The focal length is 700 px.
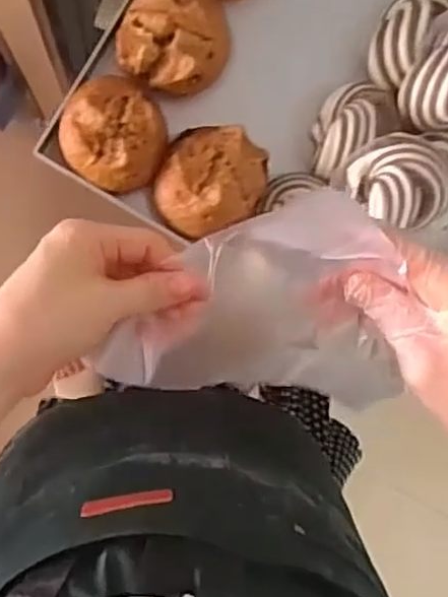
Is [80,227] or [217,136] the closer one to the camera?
[80,227]

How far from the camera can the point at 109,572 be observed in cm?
43.0

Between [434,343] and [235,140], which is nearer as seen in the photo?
[434,343]

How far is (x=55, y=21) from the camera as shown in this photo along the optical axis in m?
0.749

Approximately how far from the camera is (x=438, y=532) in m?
1.119

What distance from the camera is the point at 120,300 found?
359 millimetres

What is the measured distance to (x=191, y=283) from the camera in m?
0.377

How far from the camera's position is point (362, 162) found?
548mm

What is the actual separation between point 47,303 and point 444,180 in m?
0.342

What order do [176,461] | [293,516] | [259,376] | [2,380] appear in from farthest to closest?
[176,461]
[293,516]
[259,376]
[2,380]

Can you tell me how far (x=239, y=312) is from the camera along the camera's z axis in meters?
0.408

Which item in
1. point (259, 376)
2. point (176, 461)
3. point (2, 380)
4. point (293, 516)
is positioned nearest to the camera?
point (2, 380)

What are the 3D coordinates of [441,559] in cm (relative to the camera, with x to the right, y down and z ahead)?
(32.4, 39.1, 109.7)

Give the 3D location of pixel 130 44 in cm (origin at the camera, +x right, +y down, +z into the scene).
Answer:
(-7.2, -19.7, 52.8)

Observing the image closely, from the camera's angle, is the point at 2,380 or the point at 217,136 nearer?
the point at 2,380

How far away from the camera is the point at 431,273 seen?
33.8 centimetres

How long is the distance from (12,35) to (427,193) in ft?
1.920

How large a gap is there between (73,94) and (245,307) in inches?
9.45

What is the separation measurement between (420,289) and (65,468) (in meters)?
0.373

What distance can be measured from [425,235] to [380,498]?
736 millimetres

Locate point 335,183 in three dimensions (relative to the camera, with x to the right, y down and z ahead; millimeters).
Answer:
(89, -94, 567)

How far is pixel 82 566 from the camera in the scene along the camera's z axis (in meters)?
0.438

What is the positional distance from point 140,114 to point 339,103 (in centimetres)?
16.9
